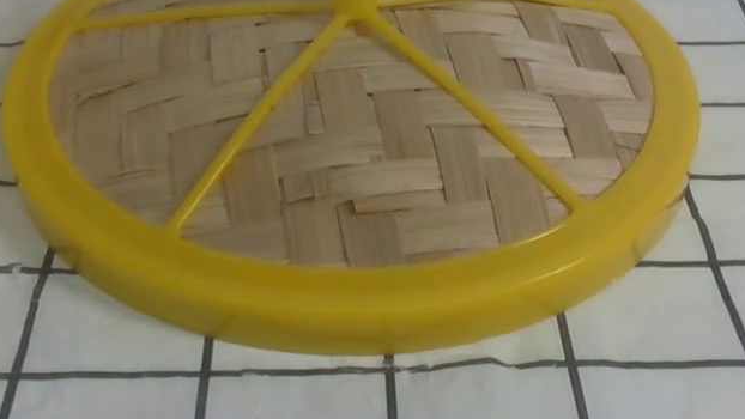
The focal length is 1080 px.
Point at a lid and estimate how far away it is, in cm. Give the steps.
Position in the image: (358, 127)
Endpoints: (4, 136), (698, 136)
Apparent span = 698 - 4 = 694 px
Real span ~ 20.9 cm
Depth = focal length * real span / apparent span = 1080 * 20.9 / 694 = 32.5 cm
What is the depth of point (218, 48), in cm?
34.3
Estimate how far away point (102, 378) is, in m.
0.282
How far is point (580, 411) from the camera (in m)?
0.275
